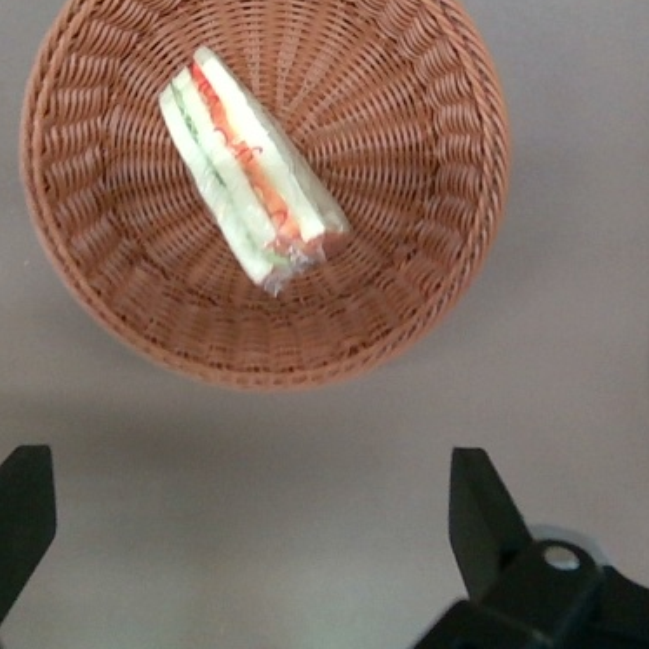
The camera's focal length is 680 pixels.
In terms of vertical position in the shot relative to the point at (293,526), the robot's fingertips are further up.
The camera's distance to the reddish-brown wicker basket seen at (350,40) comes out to 42.2 centimeters.
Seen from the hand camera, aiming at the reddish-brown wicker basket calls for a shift up.
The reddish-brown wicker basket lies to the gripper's right.
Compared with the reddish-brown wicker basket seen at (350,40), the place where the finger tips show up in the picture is lower.
